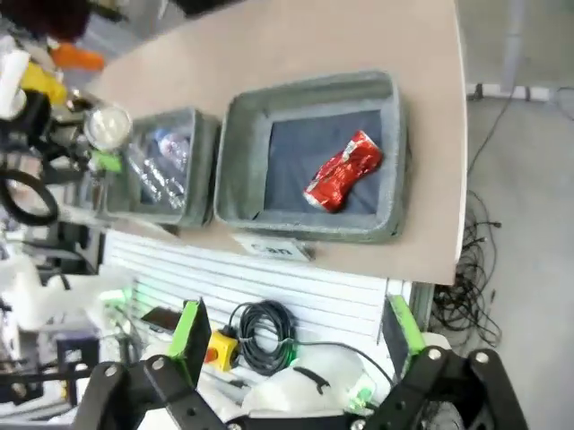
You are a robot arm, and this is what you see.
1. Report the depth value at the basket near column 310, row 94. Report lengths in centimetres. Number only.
49.9
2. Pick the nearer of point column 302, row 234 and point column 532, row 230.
point column 302, row 234
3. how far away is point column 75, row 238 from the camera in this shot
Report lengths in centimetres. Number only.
223.1
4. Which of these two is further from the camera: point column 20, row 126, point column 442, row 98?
point column 442, row 98
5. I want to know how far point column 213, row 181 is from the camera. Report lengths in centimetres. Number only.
61.4
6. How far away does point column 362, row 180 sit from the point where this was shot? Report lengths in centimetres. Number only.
48.1
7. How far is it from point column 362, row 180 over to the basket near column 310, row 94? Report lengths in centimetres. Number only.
16.3
